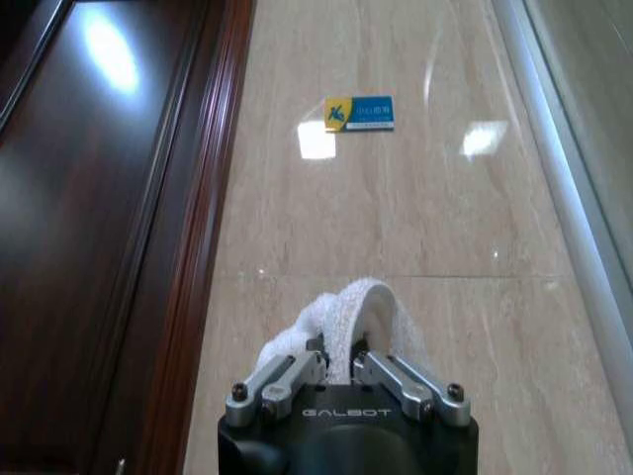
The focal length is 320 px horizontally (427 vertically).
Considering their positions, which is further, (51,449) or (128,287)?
(128,287)

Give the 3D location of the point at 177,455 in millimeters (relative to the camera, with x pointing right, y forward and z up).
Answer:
(-160, 362, -181)

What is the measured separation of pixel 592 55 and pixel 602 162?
0.165 meters

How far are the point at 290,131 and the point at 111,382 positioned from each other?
427 mm

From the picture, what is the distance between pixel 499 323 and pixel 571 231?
0.151 m

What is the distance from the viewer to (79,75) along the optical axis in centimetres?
81.7

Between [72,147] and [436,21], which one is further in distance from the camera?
[72,147]

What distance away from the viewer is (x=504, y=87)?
575 mm

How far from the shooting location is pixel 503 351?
1.305 feet

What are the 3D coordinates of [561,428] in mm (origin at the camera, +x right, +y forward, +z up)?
(275, 361, -159)

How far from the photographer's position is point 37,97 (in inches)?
31.39

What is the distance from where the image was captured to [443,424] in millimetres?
124

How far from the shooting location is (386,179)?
1.680 feet

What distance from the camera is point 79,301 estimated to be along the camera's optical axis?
0.575m

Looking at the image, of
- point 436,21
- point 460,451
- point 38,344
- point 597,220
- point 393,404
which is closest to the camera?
point 460,451

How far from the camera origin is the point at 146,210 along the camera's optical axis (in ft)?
2.103

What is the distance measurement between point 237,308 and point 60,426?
325 mm

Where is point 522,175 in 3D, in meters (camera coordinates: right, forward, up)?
(0.319, 0.499, 0.078)

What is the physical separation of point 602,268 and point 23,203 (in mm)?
1014

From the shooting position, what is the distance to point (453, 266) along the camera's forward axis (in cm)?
44.7

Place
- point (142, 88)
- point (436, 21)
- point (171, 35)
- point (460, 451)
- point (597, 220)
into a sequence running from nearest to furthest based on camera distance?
point (460, 451)
point (597, 220)
point (436, 21)
point (142, 88)
point (171, 35)

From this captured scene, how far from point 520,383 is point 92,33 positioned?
114.8cm

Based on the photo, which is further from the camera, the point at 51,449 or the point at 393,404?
the point at 51,449
